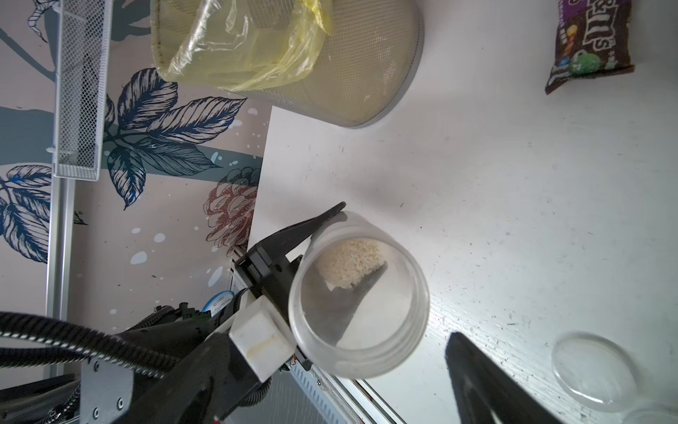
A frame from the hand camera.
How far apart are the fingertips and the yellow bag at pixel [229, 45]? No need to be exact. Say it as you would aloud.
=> two hundred thirteen millimetres
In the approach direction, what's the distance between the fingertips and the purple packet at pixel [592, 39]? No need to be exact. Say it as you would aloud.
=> one hundred ninety-nine millimetres
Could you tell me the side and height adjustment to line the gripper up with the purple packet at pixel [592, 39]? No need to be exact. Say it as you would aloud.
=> two hundred thirty-two millimetres right, one hundred twenty-one millimetres up
